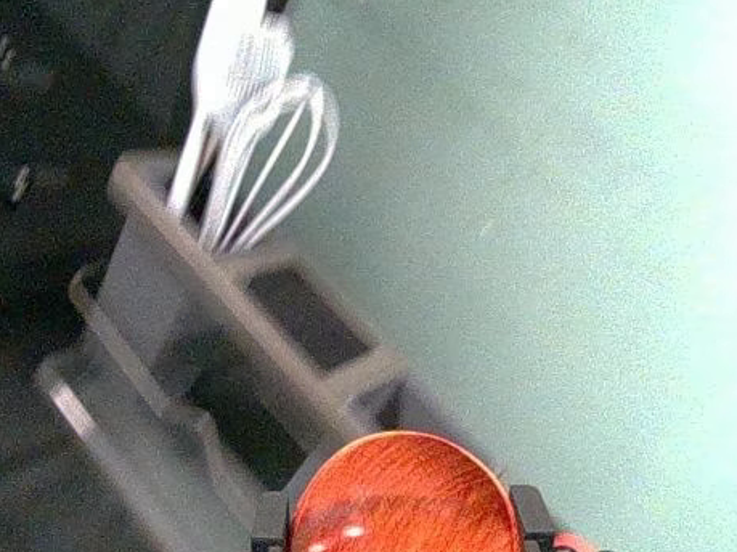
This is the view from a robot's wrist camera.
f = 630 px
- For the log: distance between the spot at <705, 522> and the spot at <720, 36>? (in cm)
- 54.9 centimeters
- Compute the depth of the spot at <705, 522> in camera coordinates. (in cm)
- 75.2 centimeters
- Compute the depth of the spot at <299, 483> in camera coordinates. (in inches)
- 11.1 inches
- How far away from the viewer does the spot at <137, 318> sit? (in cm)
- 32.3 centimeters
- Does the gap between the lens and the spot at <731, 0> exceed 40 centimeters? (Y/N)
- Y
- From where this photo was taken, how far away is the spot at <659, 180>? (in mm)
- 699 millimeters
